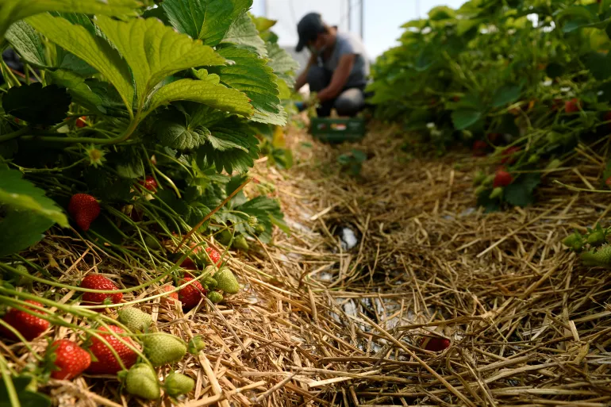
In this picture, how far from the camera is the crouching worker?
=> roughly 12 ft
Please determine how far apart the black cap seen at <309, 29> and the surface at <228, 72> are.
=> roughly 9 ft
Depth-wise, which is further back, the harvested fruit container or the black cap?
=> the black cap
